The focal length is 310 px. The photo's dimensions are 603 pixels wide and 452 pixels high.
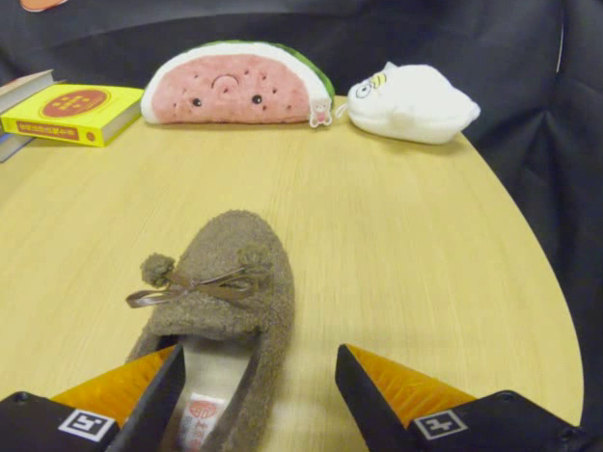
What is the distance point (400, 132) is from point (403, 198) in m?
0.15

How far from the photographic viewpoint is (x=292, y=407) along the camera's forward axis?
0.509 feet

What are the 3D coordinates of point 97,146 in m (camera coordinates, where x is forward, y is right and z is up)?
(0.403, -0.322, 0.143)

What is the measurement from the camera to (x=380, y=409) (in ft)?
0.30

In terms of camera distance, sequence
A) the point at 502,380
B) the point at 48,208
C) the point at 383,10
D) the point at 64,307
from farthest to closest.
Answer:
1. the point at 383,10
2. the point at 48,208
3. the point at 64,307
4. the point at 502,380

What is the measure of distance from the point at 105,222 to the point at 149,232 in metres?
0.06

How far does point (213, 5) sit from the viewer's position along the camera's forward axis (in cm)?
51.2

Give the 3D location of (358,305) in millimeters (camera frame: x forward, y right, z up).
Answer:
(219, 42, -67)

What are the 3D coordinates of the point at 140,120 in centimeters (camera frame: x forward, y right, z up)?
(47.6, -28.7, 21.7)

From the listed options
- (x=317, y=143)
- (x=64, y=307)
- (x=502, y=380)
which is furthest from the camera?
(x=317, y=143)

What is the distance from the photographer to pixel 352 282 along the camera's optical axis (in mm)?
236

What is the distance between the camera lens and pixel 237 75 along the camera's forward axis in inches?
15.07

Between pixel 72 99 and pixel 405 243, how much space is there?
620 millimetres

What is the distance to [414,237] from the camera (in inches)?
11.00

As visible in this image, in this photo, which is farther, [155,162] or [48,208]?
[155,162]

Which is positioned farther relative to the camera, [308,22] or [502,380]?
[308,22]

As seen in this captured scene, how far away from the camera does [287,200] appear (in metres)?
0.31

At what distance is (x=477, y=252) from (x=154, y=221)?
0.32 m

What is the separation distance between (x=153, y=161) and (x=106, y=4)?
2.079ft

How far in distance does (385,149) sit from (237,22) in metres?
0.50

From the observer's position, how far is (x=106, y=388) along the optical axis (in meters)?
0.09

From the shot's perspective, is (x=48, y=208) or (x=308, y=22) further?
(x=308, y=22)

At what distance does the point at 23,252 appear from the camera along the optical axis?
0.733ft
